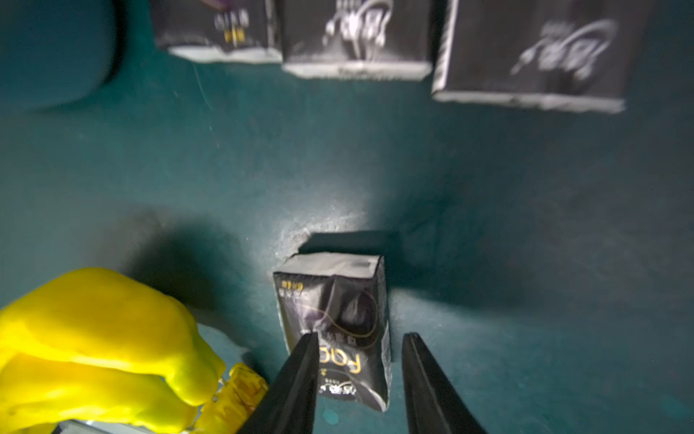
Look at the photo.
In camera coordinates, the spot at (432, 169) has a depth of 9.6 centimetres.
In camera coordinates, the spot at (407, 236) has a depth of 10.6 centimetres.
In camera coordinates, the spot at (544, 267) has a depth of 9.6 centimetres.
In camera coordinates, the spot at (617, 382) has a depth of 10.1 centimetres.
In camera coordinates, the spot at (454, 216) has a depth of 9.9 centimetres.
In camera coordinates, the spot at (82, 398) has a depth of 10.3 centimetres.
